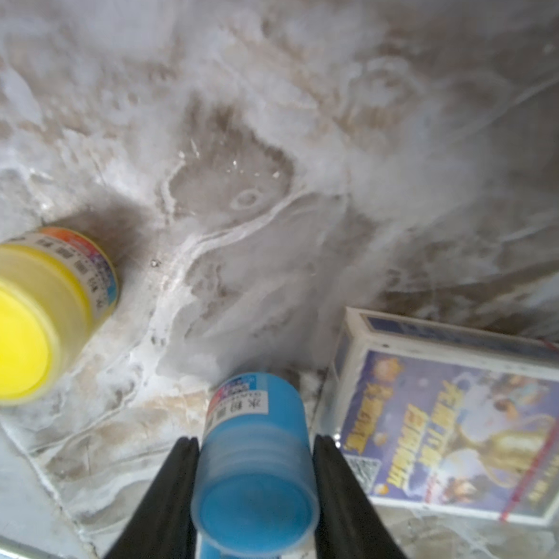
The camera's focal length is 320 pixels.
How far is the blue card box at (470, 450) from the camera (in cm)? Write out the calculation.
Physical span ≈ 6.2 cm
Edge pixels: (459, 515), (491, 334)
Apparent span = sqrt((491 - 459)^2 + (515 - 334)^2) = 184 px
Distance from the camera = focal length * physical span / apparent span = 320 * 6.2 / 184 = 10.8 cm
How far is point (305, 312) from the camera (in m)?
0.11
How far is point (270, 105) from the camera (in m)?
0.09
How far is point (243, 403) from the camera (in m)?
0.09
